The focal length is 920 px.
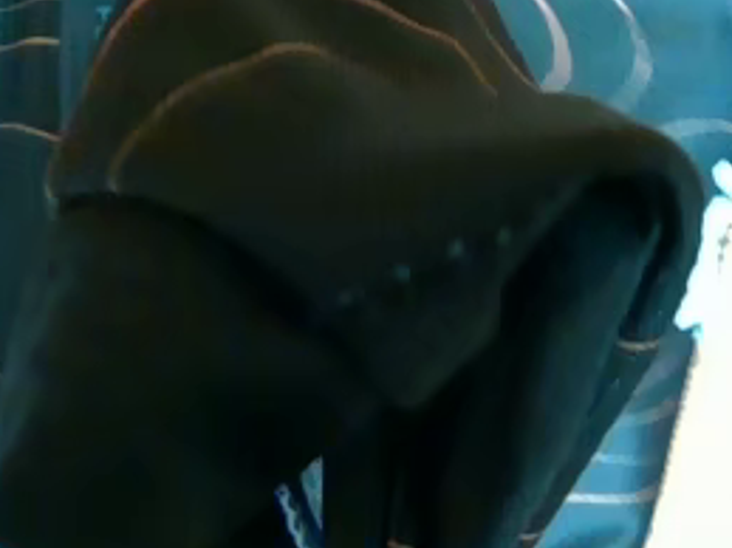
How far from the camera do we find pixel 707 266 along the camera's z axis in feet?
0.69

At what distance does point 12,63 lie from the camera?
0.14 metres

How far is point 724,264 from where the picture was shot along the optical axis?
0.21m

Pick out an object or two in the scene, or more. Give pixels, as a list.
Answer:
- jersey (357, 224)

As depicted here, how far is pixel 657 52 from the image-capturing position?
187 millimetres

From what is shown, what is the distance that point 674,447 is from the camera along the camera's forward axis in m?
0.23

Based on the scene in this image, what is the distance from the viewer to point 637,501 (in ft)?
0.70
